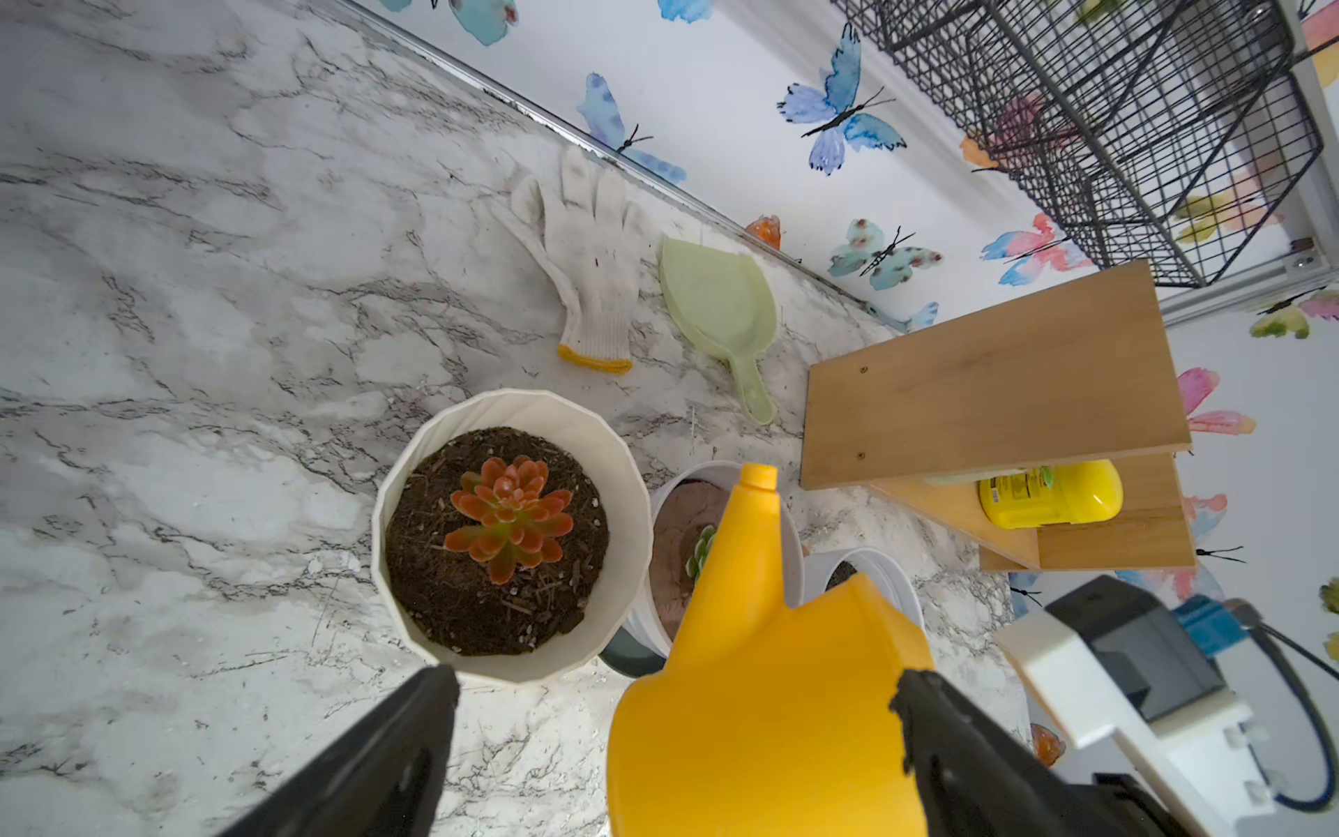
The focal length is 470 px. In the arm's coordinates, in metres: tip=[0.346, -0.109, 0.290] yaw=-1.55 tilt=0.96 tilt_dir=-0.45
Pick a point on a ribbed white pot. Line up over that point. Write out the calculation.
Ribbed white pot: pixel (623, 450)
Spot straight below the gripper: (473, 642)
Offset right in the picture ≈ 0.060 m
Offset up in the picture ≈ 0.098 m
Picture right, in the arm's axes = (cos(yaw), sin(yaw)) = (cos(-1.55), sin(-1.55)) = (0.021, -1.000)
Picture up, in the arm's axes = (-sin(yaw), cos(yaw)) = (1.000, 0.021)
Move = offset right × picture right + offset up × picture up = 0.060 × (0.021, -1.000) + 0.098 × (1.000, 0.021) = (0.099, -0.058) m
Target = tip + move = (0.346, -0.109) + (0.099, -0.058) = (0.445, -0.167) m
Length of the move = √(0.099² + (-0.058)²) = 0.115 m
Lined up to begin with (within 0.02 m)? 0.115 ≥ 0.02, so no
